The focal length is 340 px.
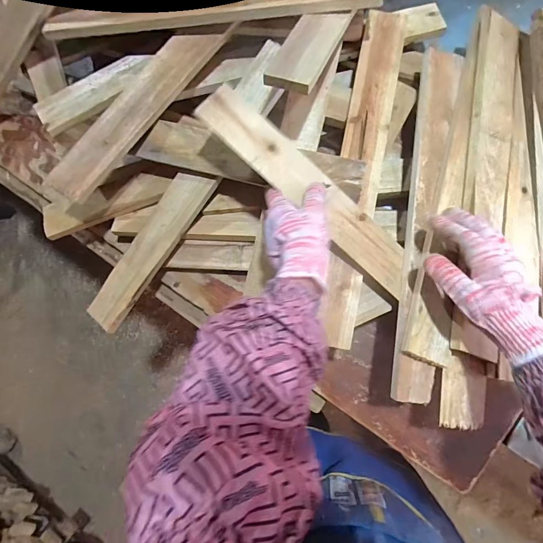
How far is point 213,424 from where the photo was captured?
0.261 meters

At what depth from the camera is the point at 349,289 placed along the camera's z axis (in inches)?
17.87

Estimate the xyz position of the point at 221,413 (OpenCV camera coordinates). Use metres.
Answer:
(-0.039, 0.110, 0.264)

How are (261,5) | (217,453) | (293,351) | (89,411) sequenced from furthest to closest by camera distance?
1. (89,411)
2. (261,5)
3. (293,351)
4. (217,453)

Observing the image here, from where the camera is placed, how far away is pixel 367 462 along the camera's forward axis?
68.9cm

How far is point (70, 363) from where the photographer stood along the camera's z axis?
53.61 inches

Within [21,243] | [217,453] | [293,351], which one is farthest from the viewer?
[21,243]

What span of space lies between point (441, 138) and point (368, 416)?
1.359 feet

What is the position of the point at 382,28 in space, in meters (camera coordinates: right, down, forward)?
(0.166, -0.363, 0.511)

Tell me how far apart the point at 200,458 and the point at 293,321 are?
14.1 centimetres

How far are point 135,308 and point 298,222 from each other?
1.073 metres

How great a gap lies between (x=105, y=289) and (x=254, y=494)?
436mm

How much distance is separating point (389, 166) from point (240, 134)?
0.785 feet

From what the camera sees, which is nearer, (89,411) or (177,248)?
(177,248)

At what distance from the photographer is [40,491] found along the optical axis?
1.146 metres

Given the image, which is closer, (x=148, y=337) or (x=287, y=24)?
(x=287, y=24)

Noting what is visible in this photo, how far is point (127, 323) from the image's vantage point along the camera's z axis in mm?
1305

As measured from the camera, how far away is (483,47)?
47.7 centimetres

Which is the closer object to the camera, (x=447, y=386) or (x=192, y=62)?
(x=447, y=386)

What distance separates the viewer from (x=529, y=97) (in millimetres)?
478

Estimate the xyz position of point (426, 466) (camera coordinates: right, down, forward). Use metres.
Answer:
(0.229, 0.286, 0.504)

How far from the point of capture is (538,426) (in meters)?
0.315

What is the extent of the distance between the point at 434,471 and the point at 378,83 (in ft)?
1.881
